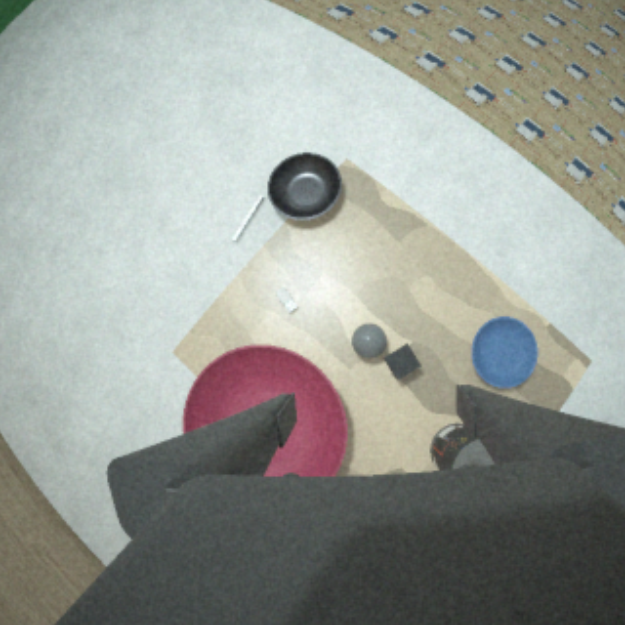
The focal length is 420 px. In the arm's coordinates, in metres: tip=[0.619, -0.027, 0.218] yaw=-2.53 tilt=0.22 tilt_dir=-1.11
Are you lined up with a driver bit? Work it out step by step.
Driver bit: at (249, 217)
Spot straight below the gripper: (365, 384)
Offset right in the image ≈ -0.138 m
Offset up in the image ≈ 0.209 m
Image right, in the arm's axes = (cos(yaw), sin(yaw)) = (cos(-2.53), sin(-2.53)) = (-0.819, -0.574)
Image up, in the arm's axes = (-sin(yaw), cos(yaw)) = (0.574, -0.819)
Move = offset right * image right + offset up * image up = -0.138 * (-0.819, -0.574) + 0.209 * (0.574, -0.819) = (0.233, -0.092) m
New position = tip + move = (0.619, -0.027) + (0.233, -0.092) = (0.852, -0.119) m
Length of the move = sqrt(0.233^2 + (-0.092)^2) = 0.251 m
Lined up (within 0.02 m)? 0.251 >= 0.02, so no
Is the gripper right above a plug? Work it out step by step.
Plug: at (286, 299)
Spot straight below the gripper: (365, 384)
Offset right in the image ≈ -0.090 m
Offset up in the image ≈ 0.102 m
Image right, in the arm's axes = (cos(yaw), sin(yaw)) = (cos(-2.53), sin(-2.53)) = (-0.819, -0.574)
Image up, in the arm's axes = (-sin(yaw), cos(yaw)) = (0.574, -0.819)
Move = offset right * image right + offset up * image up = -0.090 * (-0.819, -0.574) + 0.102 * (0.574, -0.819) = (0.132, -0.032) m
New position = tip + move = (0.619, -0.027) + (0.132, -0.032) = (0.751, -0.059) m
Length of the move = sqrt(0.132^2 + (-0.032)^2) = 0.136 m
Lined up (within 0.02 m)? 0.136 >= 0.02, so no
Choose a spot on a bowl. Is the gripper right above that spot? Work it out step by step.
Bowl: at (264, 379)
Spot straight below the gripper: (365, 384)
Offset right in the image ≈ -0.118 m
Offset up in the image ≈ 0.008 m
Image right, in the arm's axes = (cos(yaw), sin(yaw)) = (cos(-2.53), sin(-2.53)) = (-0.819, -0.574)
Image up, in the arm's axes = (-sin(yaw), cos(yaw)) = (0.574, -0.819)
Move = offset right * image right + offset up * image up = -0.118 * (-0.819, -0.574) + 0.008 * (0.574, -0.819) = (0.101, 0.061) m
New position = tip + move = (0.619, -0.027) + (0.101, 0.061) = (0.720, 0.034) m
Length of the move = sqrt(0.101^2 + 0.061^2) = 0.118 m
Lined up (within 0.02 m)? 0.118 >= 0.02, so no
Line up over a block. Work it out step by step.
Block: at (403, 362)
Spot straight below the gripper: (365, 384)
Offset right in the image ≈ 0.041 m
Offset up in the image ≈ 0.022 m
Image right, in the arm's axes = (cos(yaw), sin(yaw)) = (cos(-2.53), sin(-2.53)) = (-0.819, -0.574)
Image up, in the arm's axes = (-sin(yaw), cos(yaw)) = (0.574, -0.819)
Move = offset right * image right + offset up * image up = 0.041 * (-0.819, -0.574) + 0.022 * (0.574, -0.819) = (-0.021, -0.042) m
New position = tip + move = (0.619, -0.027) + (-0.021, -0.042) = (0.598, -0.069) m
Length of the move = sqrt((-0.021)^2 + (-0.042)^2) = 0.047 m
Lined up to begin with (within 0.02 m)? 0.047 >= 0.02, so no
